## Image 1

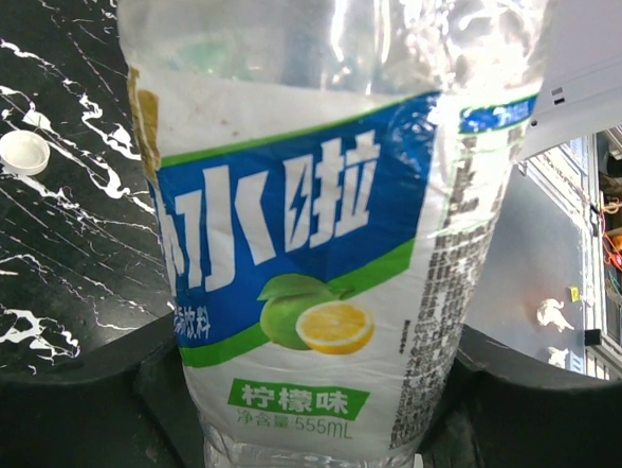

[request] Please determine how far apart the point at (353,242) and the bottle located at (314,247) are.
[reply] 0.6 cm
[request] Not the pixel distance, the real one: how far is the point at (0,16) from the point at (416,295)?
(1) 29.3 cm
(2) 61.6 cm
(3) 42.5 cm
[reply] 3
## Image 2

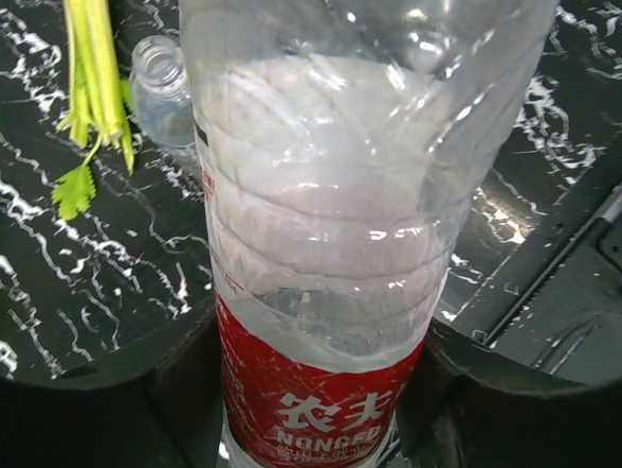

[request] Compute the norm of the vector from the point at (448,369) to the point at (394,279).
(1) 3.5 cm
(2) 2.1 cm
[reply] 2
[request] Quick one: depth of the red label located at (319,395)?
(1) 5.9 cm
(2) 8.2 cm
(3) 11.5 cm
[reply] 2
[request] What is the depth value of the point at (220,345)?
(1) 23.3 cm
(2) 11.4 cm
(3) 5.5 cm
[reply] 2
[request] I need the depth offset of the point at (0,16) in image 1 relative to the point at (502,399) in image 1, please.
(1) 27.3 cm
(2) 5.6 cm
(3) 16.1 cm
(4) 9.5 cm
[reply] 1
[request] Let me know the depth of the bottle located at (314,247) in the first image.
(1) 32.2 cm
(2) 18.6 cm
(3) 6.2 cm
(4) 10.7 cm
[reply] 3
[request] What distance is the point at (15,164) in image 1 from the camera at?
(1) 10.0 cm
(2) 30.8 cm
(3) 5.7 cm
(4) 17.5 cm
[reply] 2
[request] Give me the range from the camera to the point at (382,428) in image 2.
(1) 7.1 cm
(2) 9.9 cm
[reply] 2
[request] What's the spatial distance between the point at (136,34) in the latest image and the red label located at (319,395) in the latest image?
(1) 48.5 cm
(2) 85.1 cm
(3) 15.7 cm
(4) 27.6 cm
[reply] 1
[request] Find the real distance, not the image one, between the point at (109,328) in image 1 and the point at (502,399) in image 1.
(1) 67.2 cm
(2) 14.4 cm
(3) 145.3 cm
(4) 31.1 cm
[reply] 4
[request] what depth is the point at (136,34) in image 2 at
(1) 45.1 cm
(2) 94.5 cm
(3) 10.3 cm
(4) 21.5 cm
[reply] 1
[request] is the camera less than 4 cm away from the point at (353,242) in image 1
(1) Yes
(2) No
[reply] 2
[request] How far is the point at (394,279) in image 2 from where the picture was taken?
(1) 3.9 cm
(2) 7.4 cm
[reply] 2
